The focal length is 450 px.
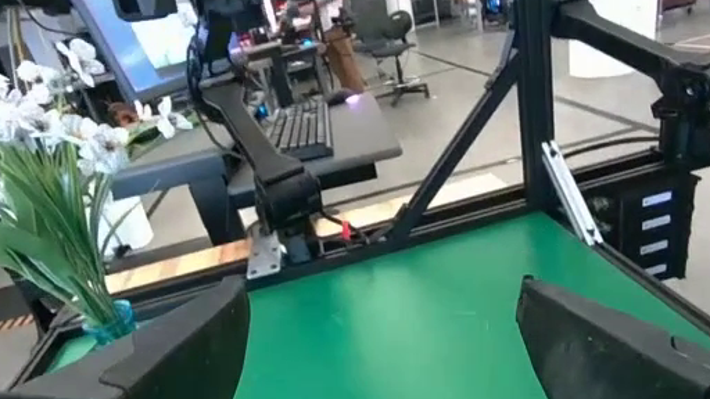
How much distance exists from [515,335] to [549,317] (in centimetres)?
39.3

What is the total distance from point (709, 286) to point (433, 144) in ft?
6.526

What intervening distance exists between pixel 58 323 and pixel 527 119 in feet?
2.360

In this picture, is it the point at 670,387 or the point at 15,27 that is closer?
the point at 670,387

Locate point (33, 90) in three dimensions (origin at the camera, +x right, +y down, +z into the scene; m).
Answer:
(-0.252, -0.085, 0.349)

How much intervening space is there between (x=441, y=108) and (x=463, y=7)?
2864mm

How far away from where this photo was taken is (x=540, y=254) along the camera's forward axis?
564 mm

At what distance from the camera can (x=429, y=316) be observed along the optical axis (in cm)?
50.3

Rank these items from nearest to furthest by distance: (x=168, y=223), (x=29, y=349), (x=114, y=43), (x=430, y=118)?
(x=114, y=43) < (x=29, y=349) < (x=168, y=223) < (x=430, y=118)

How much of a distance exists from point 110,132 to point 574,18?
68.4 cm

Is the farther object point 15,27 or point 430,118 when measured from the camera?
point 430,118

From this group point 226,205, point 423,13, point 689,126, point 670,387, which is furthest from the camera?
point 423,13

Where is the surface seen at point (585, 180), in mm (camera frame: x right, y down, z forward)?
(347, -28, 682)

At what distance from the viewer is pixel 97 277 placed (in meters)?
0.397

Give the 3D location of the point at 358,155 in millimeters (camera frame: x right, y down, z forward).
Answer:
(6, -84, 876)

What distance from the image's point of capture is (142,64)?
2.794ft

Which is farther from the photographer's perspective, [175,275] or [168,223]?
[168,223]

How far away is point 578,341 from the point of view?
8.2 centimetres

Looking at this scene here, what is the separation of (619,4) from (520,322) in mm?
4340

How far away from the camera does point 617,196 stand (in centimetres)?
66.7

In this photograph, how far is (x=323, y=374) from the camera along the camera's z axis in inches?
17.97

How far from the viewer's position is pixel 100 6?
2.567ft

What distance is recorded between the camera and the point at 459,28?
6.362 meters
